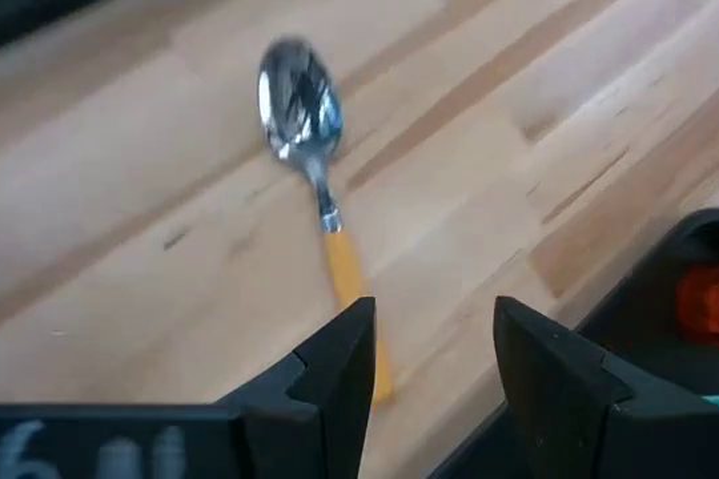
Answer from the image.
Could you work out how far sideways the hand needs to shift to line up with the spoon, in metres?
left by 0.062
Along the gripper's forward direction, how far do the fingertips have left to the spoon, in metres?
0.133
Is the spoon higher or lower than the gripper's aim point in the wrist camera, and by what distance, in metres?
up by 0.048
